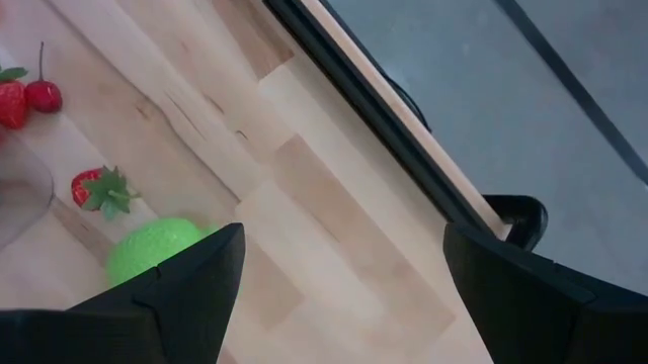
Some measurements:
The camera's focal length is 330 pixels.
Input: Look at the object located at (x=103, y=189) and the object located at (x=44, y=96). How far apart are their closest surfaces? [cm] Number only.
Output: 5.5
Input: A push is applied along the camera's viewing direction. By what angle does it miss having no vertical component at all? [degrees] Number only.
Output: 79
